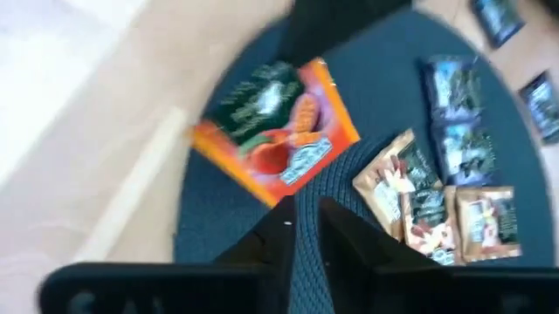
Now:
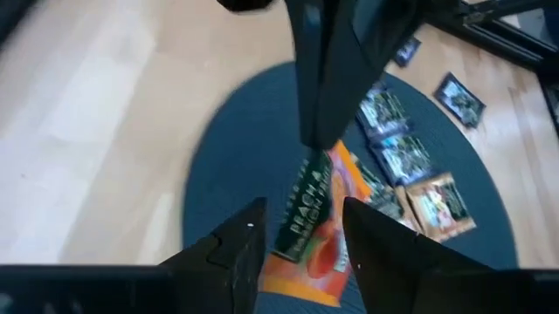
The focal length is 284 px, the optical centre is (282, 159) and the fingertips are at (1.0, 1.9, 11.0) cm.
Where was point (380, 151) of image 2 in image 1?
[442, 139]
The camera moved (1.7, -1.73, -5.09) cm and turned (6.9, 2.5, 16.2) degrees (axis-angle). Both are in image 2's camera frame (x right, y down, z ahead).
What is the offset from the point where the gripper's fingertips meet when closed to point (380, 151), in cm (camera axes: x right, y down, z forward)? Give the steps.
Match in image 1: (442, 139)
Lens distortion: small
Without the rotation = (442, 139) rotated by (-6.9, -2.5, -16.2) degrees = (418, 132)
Parallax in x = 418 - 380 = 38 px
Pixels from centre = 418 - 282 = 136 px
Depth = (focal length · move right - pixels from centre · move ahead) / parallax = (284 · 1.7 - 136 · (-5.09)) / 38 = (482.8 - (-692.24)) / 38 = 1175.04 / 38 = 30.9 cm
Right of the camera = (x - centre x) · depth / focal length = (380 - 282) · 30.9 / 284 = 10.7 cm
Down from the camera = (y - centre y) · depth / focal length = (151 - 159) · 30.9 / 284 = -0.9 cm
From the fingertips = (right, down, depth) - fingertips = (10.7, -0.9, 30.9) - (1.0, 1.9, 11.0) = (9.7, -2.8, 19.9) cm
Between the fingers? no
